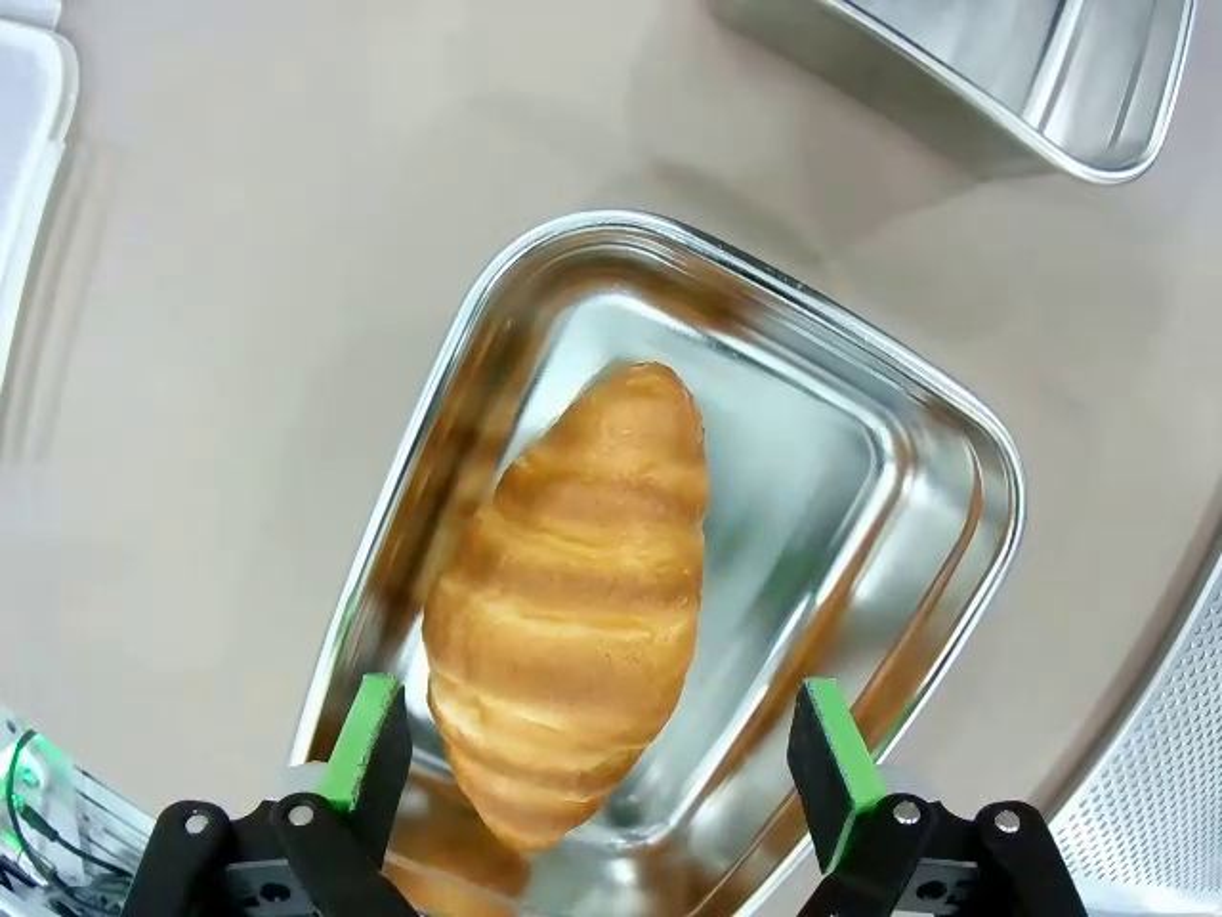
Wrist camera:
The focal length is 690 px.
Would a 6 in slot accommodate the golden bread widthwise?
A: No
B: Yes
B
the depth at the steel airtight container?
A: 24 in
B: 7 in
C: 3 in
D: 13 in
B
